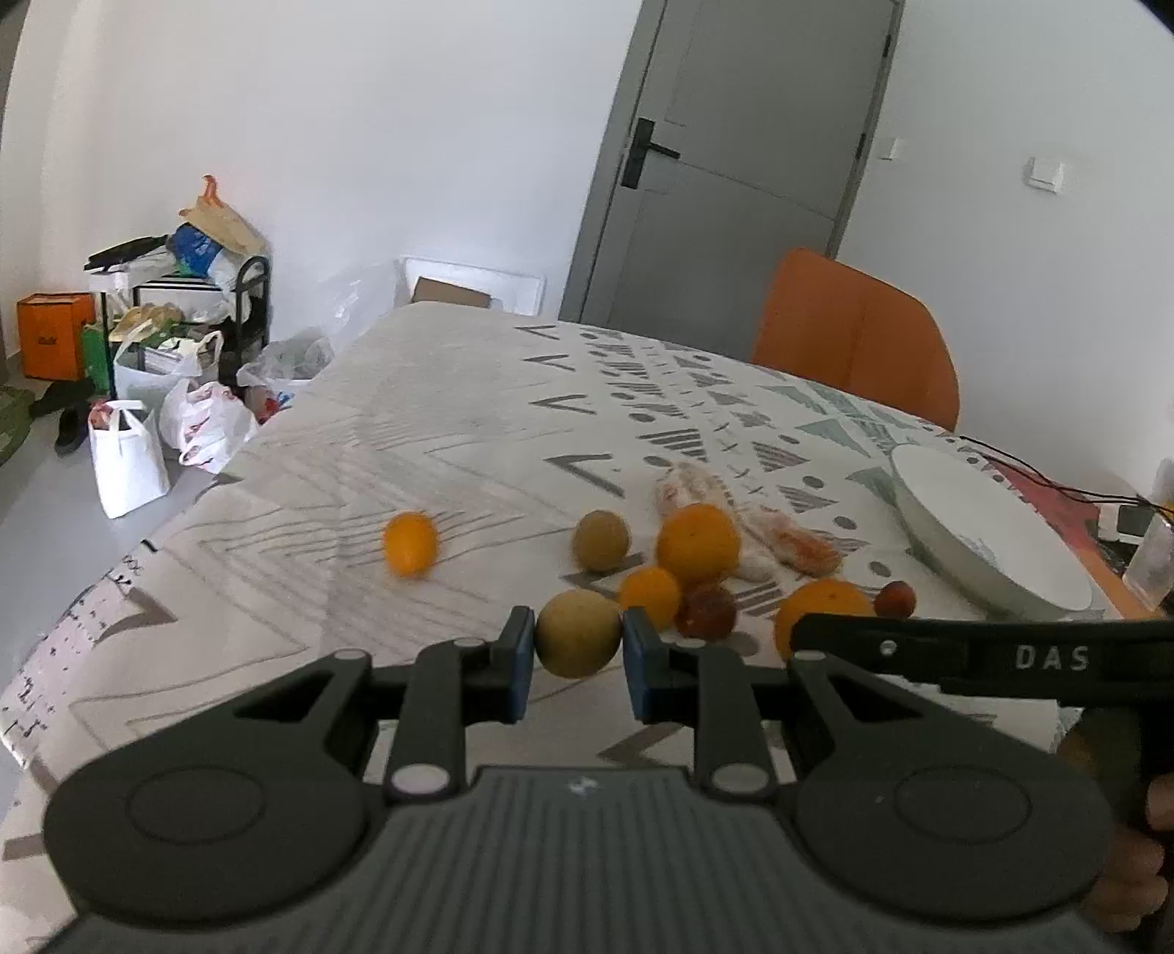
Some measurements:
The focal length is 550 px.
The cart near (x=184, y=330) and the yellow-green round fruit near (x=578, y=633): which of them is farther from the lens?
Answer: cart
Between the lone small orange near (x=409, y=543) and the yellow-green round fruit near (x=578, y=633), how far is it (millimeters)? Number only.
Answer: 95
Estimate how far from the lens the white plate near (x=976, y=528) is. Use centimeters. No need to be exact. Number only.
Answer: 37
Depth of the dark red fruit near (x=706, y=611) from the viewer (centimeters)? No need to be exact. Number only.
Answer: 21
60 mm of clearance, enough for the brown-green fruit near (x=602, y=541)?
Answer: Yes.
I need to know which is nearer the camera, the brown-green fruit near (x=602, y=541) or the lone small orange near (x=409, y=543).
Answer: lone small orange
